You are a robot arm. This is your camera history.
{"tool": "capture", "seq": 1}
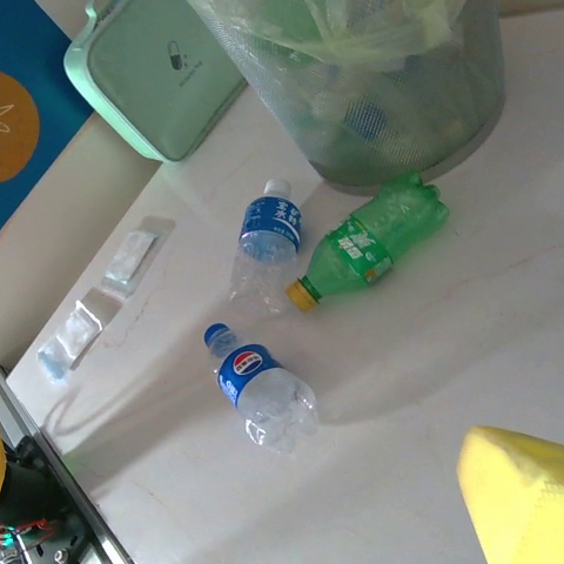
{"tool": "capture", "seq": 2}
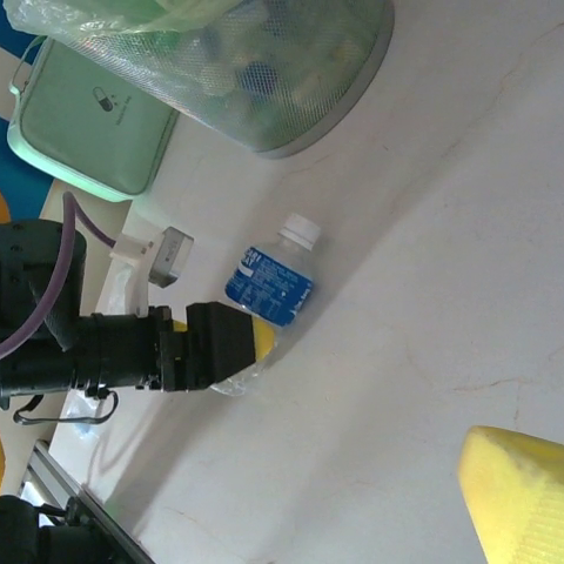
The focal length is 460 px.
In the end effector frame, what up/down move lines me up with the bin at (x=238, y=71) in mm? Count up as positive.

57

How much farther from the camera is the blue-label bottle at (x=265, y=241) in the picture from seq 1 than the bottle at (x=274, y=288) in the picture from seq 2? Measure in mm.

102

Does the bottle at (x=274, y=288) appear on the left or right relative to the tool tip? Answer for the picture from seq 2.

right

